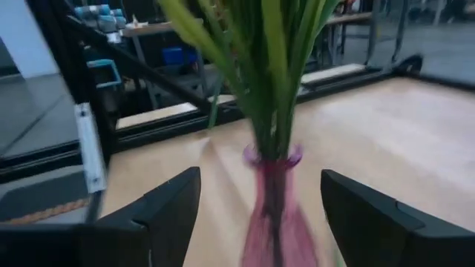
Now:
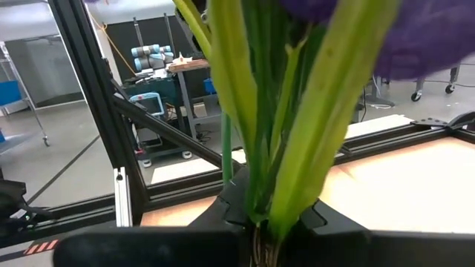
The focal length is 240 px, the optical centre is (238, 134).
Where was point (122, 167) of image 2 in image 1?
[86, 103]
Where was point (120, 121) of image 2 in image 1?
[77, 49]
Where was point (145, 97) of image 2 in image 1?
[98, 64]
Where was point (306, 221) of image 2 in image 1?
on the gripper
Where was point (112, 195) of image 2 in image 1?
[74, 141]
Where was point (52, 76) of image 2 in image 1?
out of view
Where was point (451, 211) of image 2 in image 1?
[399, 125]
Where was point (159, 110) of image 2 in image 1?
[115, 78]
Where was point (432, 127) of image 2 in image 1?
[383, 69]
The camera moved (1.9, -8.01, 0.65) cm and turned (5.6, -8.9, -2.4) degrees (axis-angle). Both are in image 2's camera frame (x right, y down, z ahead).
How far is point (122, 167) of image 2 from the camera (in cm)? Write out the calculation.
Same point in image 1: (86, 103)
Lens distortion: small
Without the rotation = (86, 103) rotated by (-5.6, 8.9, 2.4) degrees = (136, 123)
Shift in y = 123 - 167 = -44 px
Pixels from centre = 123 - 134 = -11 px
Depth = (focal length * move down - pixels from centre * move ahead) / shift = (240 * (-8.01) - (-11) * 0.65) / (-44) = (-1922.4 - (-7.15)) / (-44) = -1915.25 / (-44) = 43.5 cm
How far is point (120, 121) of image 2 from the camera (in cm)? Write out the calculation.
Same point in image 1: (77, 49)
Lens distortion: small
Without the rotation = (77, 49) rotated by (-5.6, 8.9, 2.4) degrees = (133, 75)
Shift in y = 75 - 121 = -46 px
Pixels from centre = 75 - 134 = -59 px
Depth = (focal length * move down - pixels from centre * move ahead) / shift = (240 * (-8.01) - (-59) * 0.65) / (-46) = (-1922.4 - (-38.35)) / (-46) = -1884.05 / (-46) = 41.0 cm
